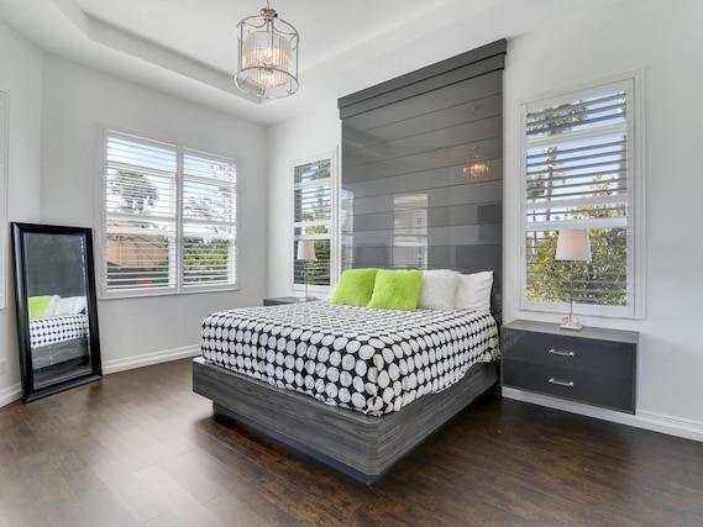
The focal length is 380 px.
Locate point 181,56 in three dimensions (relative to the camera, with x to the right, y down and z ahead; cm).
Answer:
(-175, -212, 378)

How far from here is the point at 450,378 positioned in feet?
8.12

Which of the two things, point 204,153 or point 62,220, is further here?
point 204,153

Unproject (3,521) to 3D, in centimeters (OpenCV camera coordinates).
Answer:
(-154, 114, 160)

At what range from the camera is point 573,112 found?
9.96 ft

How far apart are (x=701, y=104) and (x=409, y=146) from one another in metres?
2.20

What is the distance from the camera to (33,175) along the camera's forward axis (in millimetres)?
3207

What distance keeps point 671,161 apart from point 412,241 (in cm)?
207

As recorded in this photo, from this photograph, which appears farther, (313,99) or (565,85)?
(313,99)

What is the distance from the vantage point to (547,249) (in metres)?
3.14

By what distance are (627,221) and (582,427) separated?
1511 millimetres

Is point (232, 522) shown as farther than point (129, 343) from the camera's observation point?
No

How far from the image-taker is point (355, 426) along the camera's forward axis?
191cm

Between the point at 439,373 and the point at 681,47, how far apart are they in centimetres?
273

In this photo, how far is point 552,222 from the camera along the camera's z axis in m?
3.12

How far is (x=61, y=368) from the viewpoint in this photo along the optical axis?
3.29 meters

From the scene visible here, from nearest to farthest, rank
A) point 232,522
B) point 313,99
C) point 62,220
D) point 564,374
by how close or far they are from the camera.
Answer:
point 232,522
point 564,374
point 62,220
point 313,99

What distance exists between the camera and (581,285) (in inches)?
118

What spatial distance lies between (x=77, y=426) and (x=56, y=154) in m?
2.46

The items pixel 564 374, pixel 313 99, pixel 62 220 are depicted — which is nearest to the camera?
pixel 564 374

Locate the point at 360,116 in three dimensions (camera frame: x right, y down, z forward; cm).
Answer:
(9, -169, 435)

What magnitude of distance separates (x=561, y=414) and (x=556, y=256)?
123 cm

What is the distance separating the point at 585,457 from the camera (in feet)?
7.59
